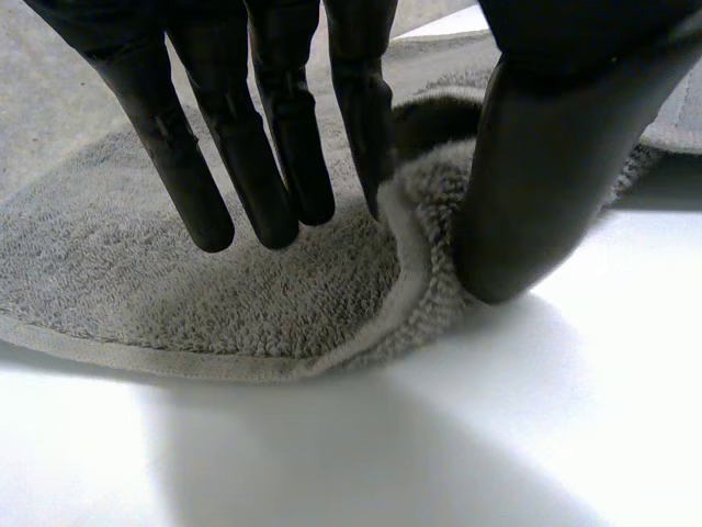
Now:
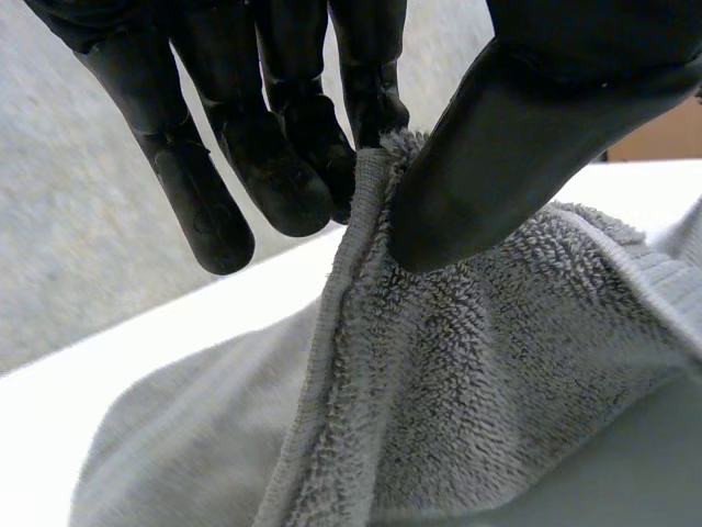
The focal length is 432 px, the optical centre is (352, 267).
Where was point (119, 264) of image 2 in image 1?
[43, 101]
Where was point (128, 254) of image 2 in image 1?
[54, 88]
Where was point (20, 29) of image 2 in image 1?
out of view
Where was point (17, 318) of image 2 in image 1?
out of view
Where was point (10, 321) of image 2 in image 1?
out of view
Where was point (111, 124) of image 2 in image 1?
out of view
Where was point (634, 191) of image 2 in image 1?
out of view
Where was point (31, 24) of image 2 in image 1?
out of view
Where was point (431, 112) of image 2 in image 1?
out of view
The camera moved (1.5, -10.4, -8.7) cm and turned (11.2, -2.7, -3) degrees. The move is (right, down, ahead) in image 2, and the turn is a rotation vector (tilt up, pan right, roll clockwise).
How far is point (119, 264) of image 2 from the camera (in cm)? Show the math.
Same point in image 1: (43, 101)
Lens distortion: small
Without the rotation = (43, 101) rotated by (-11.2, 2.7, 3) degrees = (95, 182)
Disparity in y = 182 − 264 = -82 px
Pixels from centre = 182 − 267 = -85 px
Depth = (focal length × move down − pixels from centre × move ahead) ÷ disparity = (432 × (-10.4) − (-85) × (-8.7)) ÷ (-82) = (-4492.8 − 739.5) ÷ (-82) = -5232.3 ÷ (-82) = 63.8 cm
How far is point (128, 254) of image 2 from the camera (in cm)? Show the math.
Same point in image 1: (54, 88)
Lens distortion: small
Without the rotation = (54, 88) rotated by (-11.2, 2.7, 3) degrees = (106, 171)
Disparity in y = 171 − 254 = -83 px
Pixels from centre = 171 − 267 = -96 px
Depth = (focal length × move down − pixels from centre × move ahead) ÷ disparity = (432 × (-10.4) − (-96) × (-8.7)) ÷ (-83) = (-4492.8 − 835.2) ÷ (-83) = -5328 ÷ (-83) = 64.2 cm
